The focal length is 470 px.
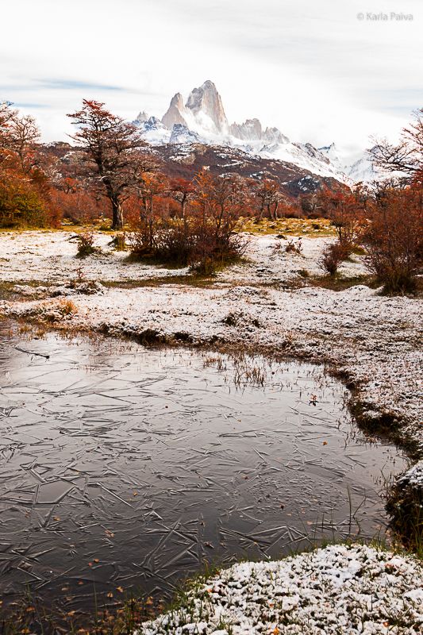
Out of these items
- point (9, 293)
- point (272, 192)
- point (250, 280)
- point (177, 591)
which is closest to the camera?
point (177, 591)

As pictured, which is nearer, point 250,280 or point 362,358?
point 362,358

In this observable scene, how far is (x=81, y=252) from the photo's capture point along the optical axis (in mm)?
29734

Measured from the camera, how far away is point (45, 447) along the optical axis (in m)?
7.14

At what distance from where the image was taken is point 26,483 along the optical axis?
6.20 m

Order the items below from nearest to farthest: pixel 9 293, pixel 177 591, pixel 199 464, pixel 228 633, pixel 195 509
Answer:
pixel 228 633
pixel 177 591
pixel 195 509
pixel 199 464
pixel 9 293

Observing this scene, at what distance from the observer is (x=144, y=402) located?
8969 millimetres

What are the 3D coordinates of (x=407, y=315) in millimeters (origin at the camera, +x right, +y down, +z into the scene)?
(6524, -66, 15648)

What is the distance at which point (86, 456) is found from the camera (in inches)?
272

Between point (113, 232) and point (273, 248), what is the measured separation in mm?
16847

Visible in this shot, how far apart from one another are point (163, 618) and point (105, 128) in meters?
47.8

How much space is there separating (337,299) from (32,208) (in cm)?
3619

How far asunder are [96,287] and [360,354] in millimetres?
11838

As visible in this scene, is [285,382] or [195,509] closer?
[195,509]

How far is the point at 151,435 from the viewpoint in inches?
299

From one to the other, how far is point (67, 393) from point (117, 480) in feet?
11.4

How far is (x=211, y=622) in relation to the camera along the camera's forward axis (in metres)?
3.81

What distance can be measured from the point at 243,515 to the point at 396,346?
334 inches

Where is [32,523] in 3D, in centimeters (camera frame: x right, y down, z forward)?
(-206, 238, 543)

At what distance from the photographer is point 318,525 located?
5.55 m

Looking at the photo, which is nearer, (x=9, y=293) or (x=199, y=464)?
(x=199, y=464)

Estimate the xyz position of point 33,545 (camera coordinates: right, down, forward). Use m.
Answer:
(-1.91, 2.46, 5.06)

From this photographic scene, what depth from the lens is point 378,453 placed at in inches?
289
